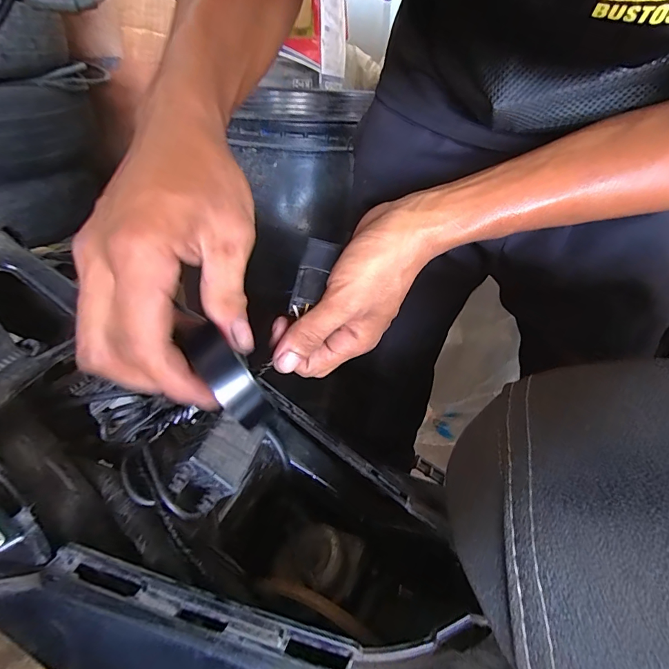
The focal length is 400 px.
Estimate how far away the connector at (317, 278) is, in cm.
29.0
